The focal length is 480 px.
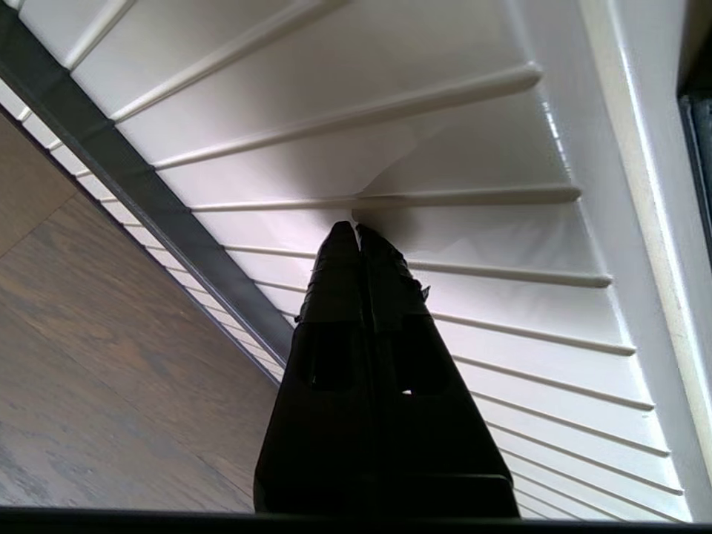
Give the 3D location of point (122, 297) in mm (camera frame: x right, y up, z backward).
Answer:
(-217, -28, -426)

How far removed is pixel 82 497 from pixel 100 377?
0.113 meters

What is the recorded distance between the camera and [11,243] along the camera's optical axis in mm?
363

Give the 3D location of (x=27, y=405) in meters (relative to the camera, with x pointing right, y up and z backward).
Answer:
(-0.279, -0.118, -0.379)

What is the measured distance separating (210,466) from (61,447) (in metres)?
0.157

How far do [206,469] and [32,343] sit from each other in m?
0.227

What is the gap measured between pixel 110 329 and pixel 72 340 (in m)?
0.033

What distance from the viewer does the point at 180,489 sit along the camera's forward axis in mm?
483

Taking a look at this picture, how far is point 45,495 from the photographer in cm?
39.4

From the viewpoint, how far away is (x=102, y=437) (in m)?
0.424

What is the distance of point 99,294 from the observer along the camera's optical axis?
411 millimetres

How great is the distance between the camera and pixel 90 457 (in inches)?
16.46

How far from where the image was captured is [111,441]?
43.1 cm

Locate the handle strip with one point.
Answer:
(132, 179)

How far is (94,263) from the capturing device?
407mm
